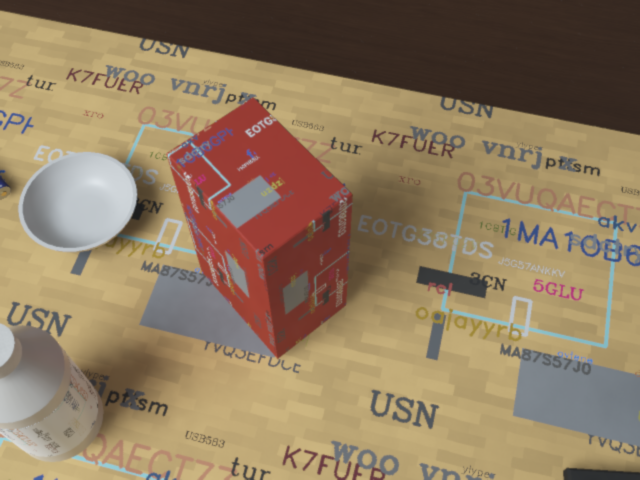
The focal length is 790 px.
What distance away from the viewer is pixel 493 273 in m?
0.611

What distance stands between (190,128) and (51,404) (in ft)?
0.955

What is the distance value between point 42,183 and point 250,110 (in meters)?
0.233

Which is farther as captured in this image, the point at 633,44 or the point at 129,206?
the point at 633,44

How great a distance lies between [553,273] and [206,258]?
0.876 ft

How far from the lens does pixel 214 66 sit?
0.714 metres

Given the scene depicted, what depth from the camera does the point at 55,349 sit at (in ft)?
1.562

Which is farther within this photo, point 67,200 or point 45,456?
point 67,200

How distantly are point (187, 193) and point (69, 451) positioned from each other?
19.7 centimetres

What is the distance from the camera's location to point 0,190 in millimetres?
636

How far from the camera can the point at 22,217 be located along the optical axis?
60.8cm

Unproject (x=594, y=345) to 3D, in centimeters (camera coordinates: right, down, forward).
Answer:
(20.3, 7.8, 58.2)

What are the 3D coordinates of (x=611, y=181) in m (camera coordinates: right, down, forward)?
(0.242, -0.048, 0.651)

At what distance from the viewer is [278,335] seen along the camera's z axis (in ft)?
1.778

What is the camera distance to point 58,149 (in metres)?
0.670

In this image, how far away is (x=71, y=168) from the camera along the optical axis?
0.641 m

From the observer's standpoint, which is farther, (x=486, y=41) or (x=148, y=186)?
(x=486, y=41)
